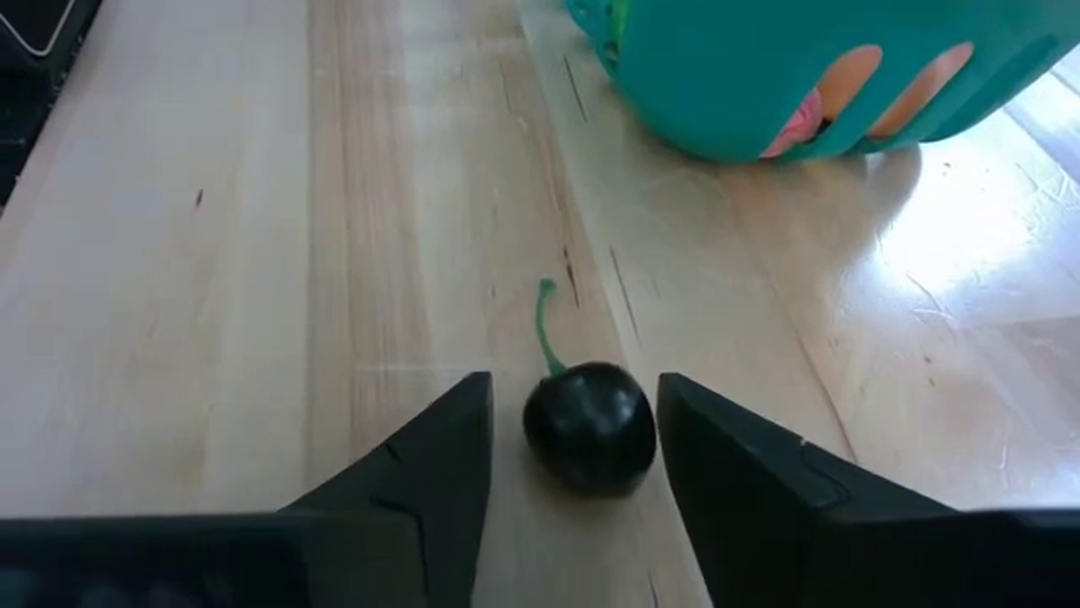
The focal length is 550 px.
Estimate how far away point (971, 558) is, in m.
0.042
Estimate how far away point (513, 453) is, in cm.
11.2
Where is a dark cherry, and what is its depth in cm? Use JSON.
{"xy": [589, 428], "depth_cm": 9.8}
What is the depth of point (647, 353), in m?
0.129
